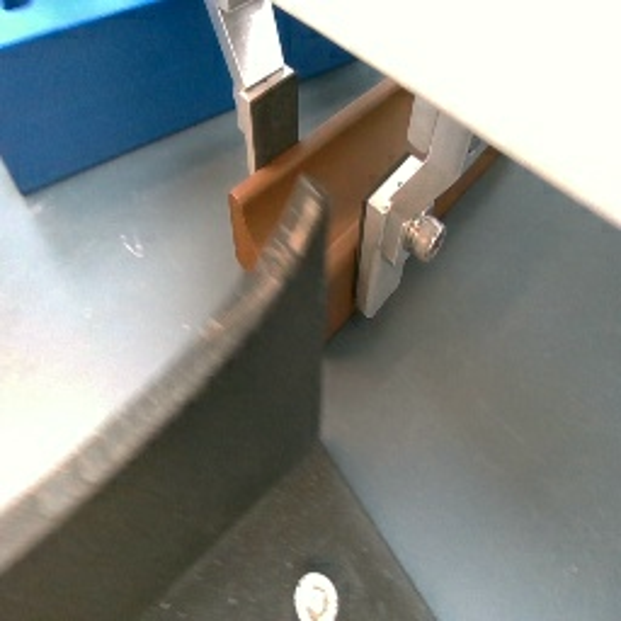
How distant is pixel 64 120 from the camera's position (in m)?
0.176

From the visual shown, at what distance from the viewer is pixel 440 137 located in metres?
0.096

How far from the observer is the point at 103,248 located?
0.166 metres

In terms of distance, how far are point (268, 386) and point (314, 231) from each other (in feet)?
0.091

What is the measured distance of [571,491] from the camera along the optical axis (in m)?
0.113

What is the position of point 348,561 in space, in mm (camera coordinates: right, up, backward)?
(12, -49, -99)

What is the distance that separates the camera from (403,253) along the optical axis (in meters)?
0.112

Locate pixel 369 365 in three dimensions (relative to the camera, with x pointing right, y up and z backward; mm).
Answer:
(24, -15, -136)

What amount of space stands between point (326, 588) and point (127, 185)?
165 millimetres

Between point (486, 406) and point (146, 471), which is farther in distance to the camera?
point (486, 406)

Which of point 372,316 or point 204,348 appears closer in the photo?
point 204,348

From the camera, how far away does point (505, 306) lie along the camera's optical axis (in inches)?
5.79

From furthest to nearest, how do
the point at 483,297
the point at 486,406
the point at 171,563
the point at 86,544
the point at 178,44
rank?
1. the point at 178,44
2. the point at 483,297
3. the point at 486,406
4. the point at 171,563
5. the point at 86,544

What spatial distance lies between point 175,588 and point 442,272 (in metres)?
0.126

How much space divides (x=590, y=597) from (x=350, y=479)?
6.7cm

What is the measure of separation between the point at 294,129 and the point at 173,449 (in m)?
0.106

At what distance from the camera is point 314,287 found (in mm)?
71

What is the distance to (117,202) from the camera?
180 mm

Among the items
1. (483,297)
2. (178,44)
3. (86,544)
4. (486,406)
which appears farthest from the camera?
(178,44)

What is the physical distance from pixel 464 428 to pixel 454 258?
0.059 m

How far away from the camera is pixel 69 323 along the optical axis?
0.146 metres

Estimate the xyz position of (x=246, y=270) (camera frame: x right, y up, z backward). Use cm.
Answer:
(-2.4, 1.3, -15.8)

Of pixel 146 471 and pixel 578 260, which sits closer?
pixel 146 471
